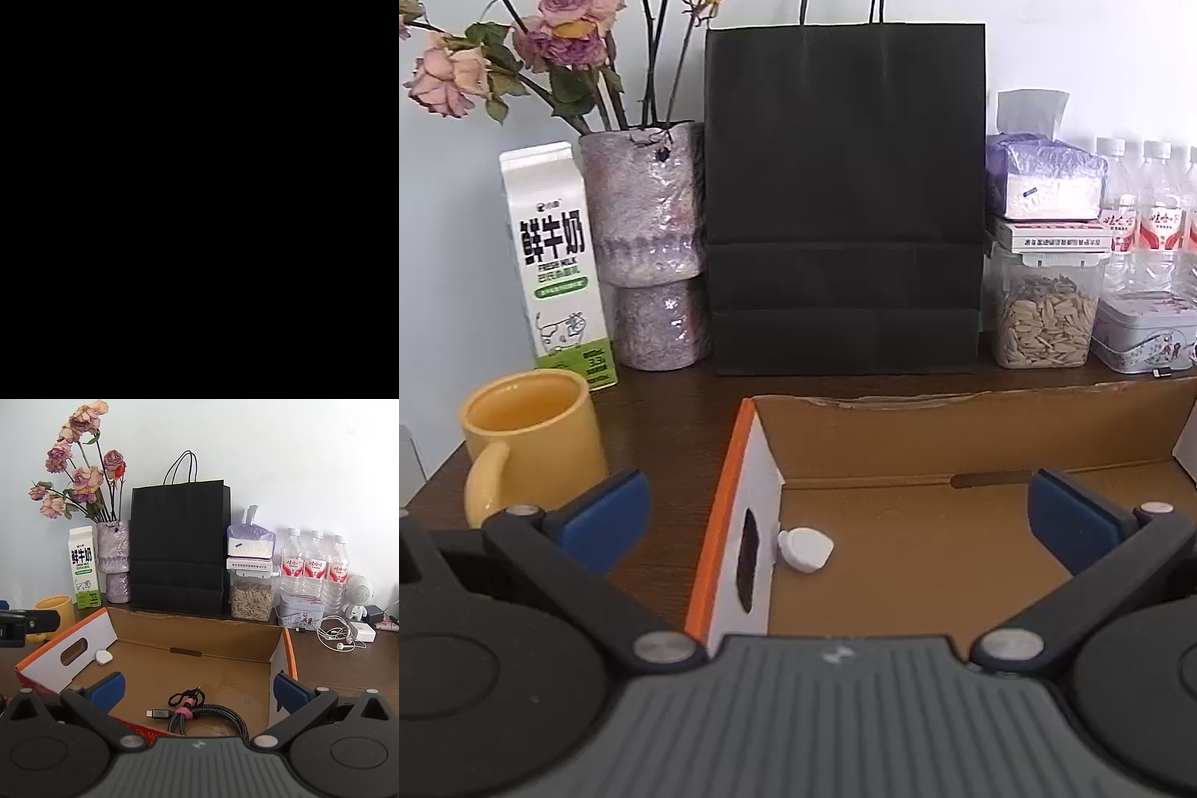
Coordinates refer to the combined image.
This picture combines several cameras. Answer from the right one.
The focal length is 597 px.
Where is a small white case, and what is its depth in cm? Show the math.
Location: (807, 546)
Endpoints: (776, 540), (830, 558)
Size in pixels = sqrt((830 - 776)^2 + (558 - 540)^2) = 57 px
Actual size: about 3.2 cm
Distance = focal length * actual size / size in pixels = 597 * 3.2 / 57 = 33.5 cm
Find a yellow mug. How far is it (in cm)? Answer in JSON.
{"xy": [534, 442], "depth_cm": 32.3}
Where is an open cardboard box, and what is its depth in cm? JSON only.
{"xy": [1004, 433], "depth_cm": 38.2}
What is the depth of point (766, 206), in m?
0.523
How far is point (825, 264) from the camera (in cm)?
53.8
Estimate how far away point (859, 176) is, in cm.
51.2
